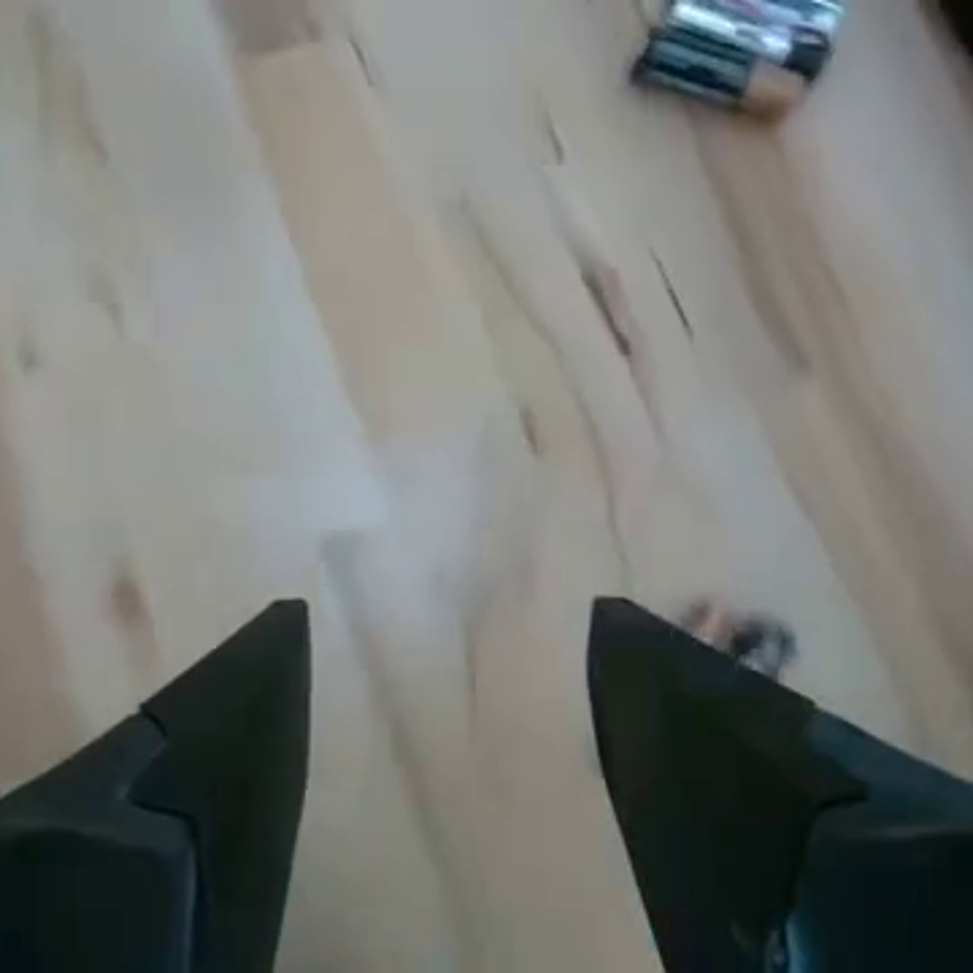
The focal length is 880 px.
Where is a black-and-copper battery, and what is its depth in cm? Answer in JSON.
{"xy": [739, 52], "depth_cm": 26.0}
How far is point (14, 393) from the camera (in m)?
0.241
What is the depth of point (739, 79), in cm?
26.1
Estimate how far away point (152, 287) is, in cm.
24.9
